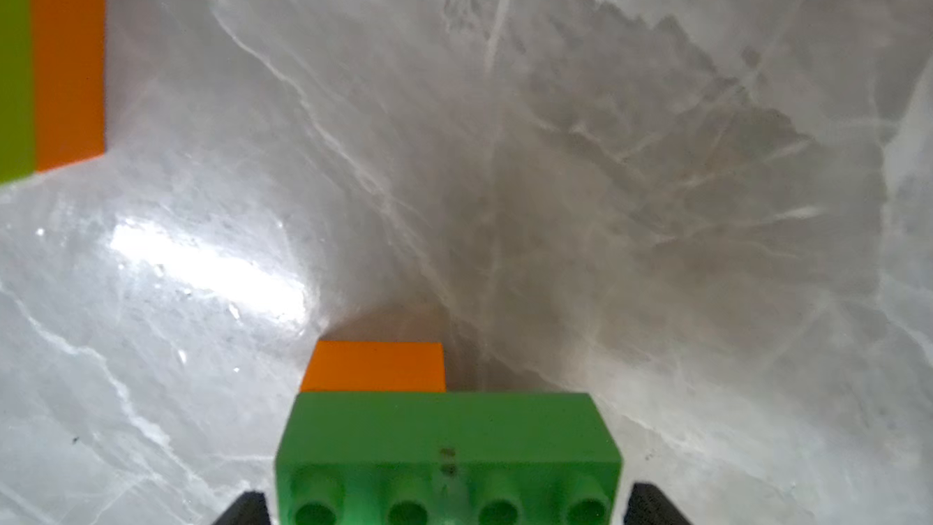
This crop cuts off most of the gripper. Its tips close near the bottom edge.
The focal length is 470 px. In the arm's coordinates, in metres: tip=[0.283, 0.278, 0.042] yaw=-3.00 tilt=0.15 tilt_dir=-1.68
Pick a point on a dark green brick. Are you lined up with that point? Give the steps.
Dark green brick: at (446, 451)
Going straight down, the gripper lands at: (438, 519)
Gap right in the picture ≈ 0.001 m
Gap up in the picture ≈ 0.019 m
Picture right, in the arm's axes = (cos(yaw), sin(yaw)) = (cos(-3.00), sin(-3.00)) = (-0.990, -0.141)
Picture up, in the arm's axes = (-sin(yaw), cos(yaw)) = (0.141, -0.990)
Move = gap right × picture right + gap up × picture up = 0.001 × (-0.990, -0.141) + 0.019 × (0.141, -0.990) = (0.002, -0.019) m
Target = tip + move = (0.283, 0.278) + (0.002, -0.019) = (0.285, 0.259) m
Length of the move = √(0.002² + (-0.019)²) = 0.019 m
Lined up (within 0.02 m)? 0.019 < 0.02, so yes
